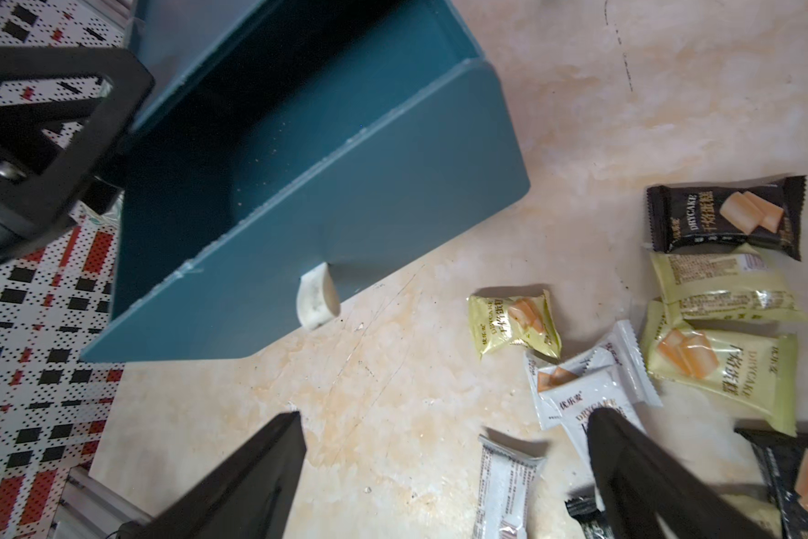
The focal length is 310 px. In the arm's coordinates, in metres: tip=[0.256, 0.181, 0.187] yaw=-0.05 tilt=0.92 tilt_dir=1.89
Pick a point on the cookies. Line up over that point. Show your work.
Cookies: at (589, 385)
Spot straight below the gripper: (536, 408)
Error right in the picture ≈ 0.041 m
Error up in the picture ≈ 0.016 m
Picture right, in the arm's axes = (cos(yaw), sin(yaw)) = (cos(-0.05), sin(-0.05)) = (0.999, -0.050)
Picture up, in the arm's axes = (-sin(yaw), cos(yaw)) = (0.050, 0.999)
Move = error right · picture right + error up · picture up = 0.041 · (0.999, -0.050) + 0.016 · (0.050, 0.999) = (0.042, 0.014) m
Target = tip + move = (0.256, 0.181) + (0.042, 0.014) = (0.298, 0.195) m
Distance to move = √(0.042² + 0.014²) = 0.044 m
Lined up already (within 0.02 m)? 0.044 ≥ 0.02, so no
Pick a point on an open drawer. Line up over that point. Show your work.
Open drawer: at (332, 217)
Spot straight below the gripper: (536, 408)
Error right in the picture ≈ -0.031 m
Error up in the picture ≈ 0.066 m
Picture right, in the arm's axes = (cos(yaw), sin(yaw)) = (cos(-0.05), sin(-0.05)) = (0.999, -0.050)
Picture up, in the arm's axes = (-sin(yaw), cos(yaw)) = (0.050, 0.999)
Move = error right · picture right + error up · picture up = -0.031 · (0.999, -0.050) + 0.066 · (0.050, 0.999) = (-0.028, 0.067) m
Target = tip + move = (0.256, 0.181) + (-0.028, 0.067) = (0.228, 0.248) m
Distance to move = √((-0.028)² + 0.067²) = 0.073 m
Lined up already (within 0.02 m)? 0.073 ≥ 0.02, so no
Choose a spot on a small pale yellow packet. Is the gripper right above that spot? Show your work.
Small pale yellow packet: at (518, 322)
Spot straight below the gripper: (536, 408)
Error right in the picture ≈ -0.004 m
Error up in the picture ≈ 0.060 m
Picture right, in the arm's axes = (cos(yaw), sin(yaw)) = (cos(-0.05), sin(-0.05)) = (0.999, -0.050)
Picture up, in the arm's axes = (-sin(yaw), cos(yaw)) = (0.050, 0.999)
Move = error right · picture right + error up · picture up = -0.004 · (0.999, -0.050) + 0.060 · (0.050, 0.999) = (-0.001, 0.060) m
Target = tip + move = (0.256, 0.181) + (-0.001, 0.060) = (0.255, 0.241) m
Distance to move = √((-0.001)² + 0.060²) = 0.060 m
Lined up (within 0.02 m)? 0.060 ≥ 0.02, so no
